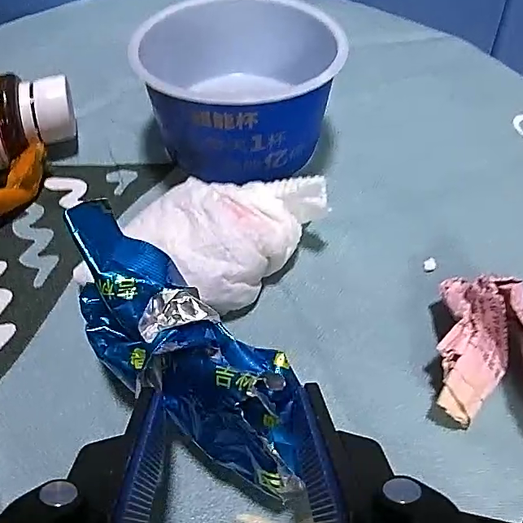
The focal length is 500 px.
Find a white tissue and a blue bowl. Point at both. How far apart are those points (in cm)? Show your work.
White tissue: pixel (227, 238), depth ≈ 16.0 cm
Blue bowl: pixel (236, 70), depth ≈ 22.9 cm
Gap in the image plane ≈ 8.7 cm
Depth gap = 22.9 - 16.0 = 6.9 cm
Straight-line distance = √(gap in the image plane² + depth gap²) = √(8.7² + 6.9²) = 11.1 cm
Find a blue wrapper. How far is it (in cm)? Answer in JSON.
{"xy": [231, 396], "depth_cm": 11.2}
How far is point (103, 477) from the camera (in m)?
0.080
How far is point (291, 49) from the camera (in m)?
0.208
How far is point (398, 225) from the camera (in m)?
0.190
